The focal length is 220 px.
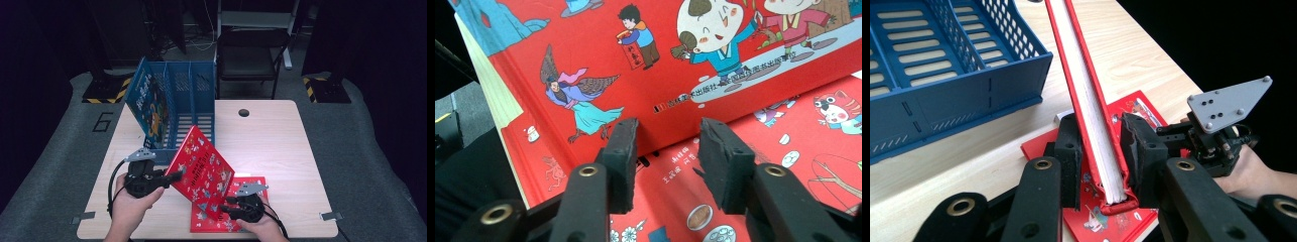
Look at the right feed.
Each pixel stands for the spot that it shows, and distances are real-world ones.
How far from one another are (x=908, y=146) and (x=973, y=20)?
0.252 m

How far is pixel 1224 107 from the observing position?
0.742ft

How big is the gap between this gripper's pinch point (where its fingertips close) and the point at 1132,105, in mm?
281

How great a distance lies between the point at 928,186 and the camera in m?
0.245

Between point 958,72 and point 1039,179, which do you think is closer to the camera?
point 1039,179

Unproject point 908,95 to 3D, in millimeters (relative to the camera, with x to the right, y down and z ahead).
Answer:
(-160, -24, 199)

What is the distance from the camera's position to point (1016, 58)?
365 millimetres

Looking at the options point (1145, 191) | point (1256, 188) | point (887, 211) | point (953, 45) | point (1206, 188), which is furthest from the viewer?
point (953, 45)

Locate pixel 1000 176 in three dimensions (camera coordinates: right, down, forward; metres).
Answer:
(-0.105, 0.069, 0.276)

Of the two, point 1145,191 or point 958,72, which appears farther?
point 958,72

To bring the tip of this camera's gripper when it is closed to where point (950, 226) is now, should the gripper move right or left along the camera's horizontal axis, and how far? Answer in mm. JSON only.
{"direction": "left", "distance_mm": 41}

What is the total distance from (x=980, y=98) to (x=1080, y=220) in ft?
0.625

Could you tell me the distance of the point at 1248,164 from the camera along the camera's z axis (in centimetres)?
24.9

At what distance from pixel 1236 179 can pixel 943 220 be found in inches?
11.39

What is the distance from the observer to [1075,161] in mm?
80

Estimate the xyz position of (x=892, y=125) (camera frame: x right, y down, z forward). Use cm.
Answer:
(-19.0, 0.4, 21.7)

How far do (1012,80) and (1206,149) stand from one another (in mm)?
243

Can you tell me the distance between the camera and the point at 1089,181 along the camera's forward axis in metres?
0.283

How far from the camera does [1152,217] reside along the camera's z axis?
29.3cm

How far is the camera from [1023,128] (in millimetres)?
320

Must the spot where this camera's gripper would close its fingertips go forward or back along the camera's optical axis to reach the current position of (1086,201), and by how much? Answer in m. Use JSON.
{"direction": "forward", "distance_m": 0.156}

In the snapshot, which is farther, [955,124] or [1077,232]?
[955,124]

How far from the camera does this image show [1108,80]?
0.435 m

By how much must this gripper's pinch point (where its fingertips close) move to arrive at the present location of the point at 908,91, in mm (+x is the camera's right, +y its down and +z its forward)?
(-167, -34, 81)

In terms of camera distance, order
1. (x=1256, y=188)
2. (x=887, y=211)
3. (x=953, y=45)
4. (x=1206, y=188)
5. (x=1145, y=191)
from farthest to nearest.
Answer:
(x=953, y=45), (x=1256, y=188), (x=887, y=211), (x=1145, y=191), (x=1206, y=188)

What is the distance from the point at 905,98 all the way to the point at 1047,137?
0.156 metres

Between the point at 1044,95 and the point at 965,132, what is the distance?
0.132 meters
